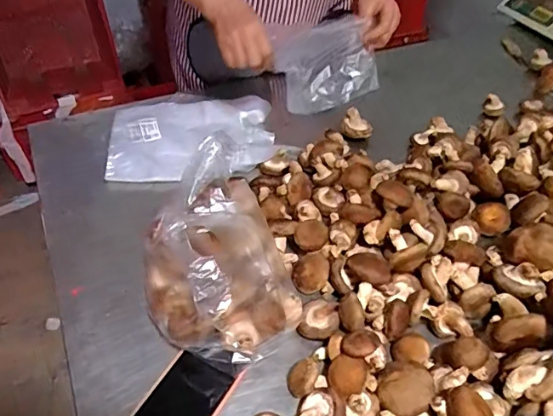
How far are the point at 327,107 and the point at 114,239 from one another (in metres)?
0.447

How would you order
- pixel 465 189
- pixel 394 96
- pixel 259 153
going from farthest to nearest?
pixel 394 96 → pixel 259 153 → pixel 465 189

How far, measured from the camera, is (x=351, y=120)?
0.920m

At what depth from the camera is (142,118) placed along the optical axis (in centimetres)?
90.6

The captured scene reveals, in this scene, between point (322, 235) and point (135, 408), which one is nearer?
point (135, 408)

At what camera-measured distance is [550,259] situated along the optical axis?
0.594 metres

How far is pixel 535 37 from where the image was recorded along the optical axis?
1.284 meters

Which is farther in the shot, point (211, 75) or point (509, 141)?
point (211, 75)

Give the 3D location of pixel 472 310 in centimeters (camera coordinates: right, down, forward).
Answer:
(24.8, 13.0, 62.7)

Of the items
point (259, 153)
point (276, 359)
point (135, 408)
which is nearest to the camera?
point (135, 408)

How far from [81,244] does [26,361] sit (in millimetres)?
1163

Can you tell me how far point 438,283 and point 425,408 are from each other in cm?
17.0

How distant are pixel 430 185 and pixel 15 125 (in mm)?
1582

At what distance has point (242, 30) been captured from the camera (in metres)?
0.755

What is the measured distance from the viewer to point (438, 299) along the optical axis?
63.3 cm

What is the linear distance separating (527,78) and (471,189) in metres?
0.564

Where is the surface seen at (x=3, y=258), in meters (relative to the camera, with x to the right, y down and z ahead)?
(-0.917, 0.170, 1.663)

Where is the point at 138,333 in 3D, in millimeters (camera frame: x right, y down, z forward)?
(-174, 158, 622)

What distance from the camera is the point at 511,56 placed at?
3.881ft

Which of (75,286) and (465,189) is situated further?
(465,189)

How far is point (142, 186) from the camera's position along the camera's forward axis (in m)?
0.813

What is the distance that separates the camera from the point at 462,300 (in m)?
0.629

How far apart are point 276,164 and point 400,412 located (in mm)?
447
